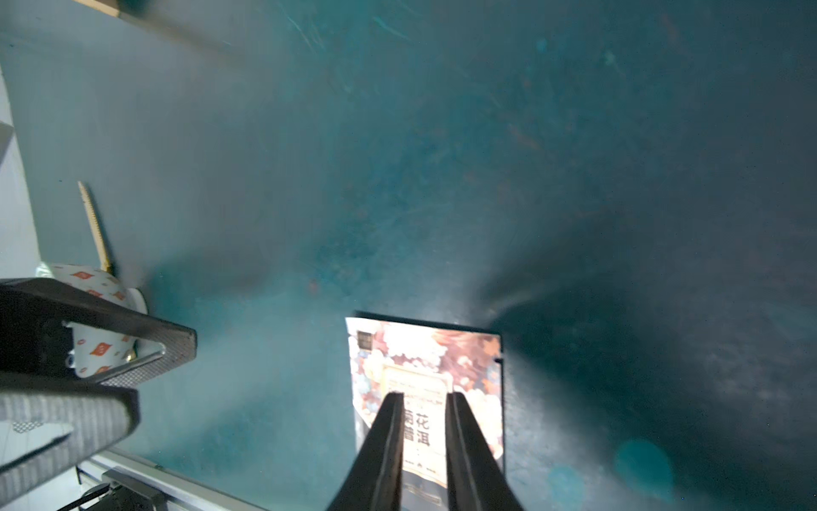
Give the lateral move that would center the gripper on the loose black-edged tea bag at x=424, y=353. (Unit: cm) Should be 0.2 cm to the right.
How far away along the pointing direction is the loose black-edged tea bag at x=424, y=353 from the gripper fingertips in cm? Around 3.3 cm forward.
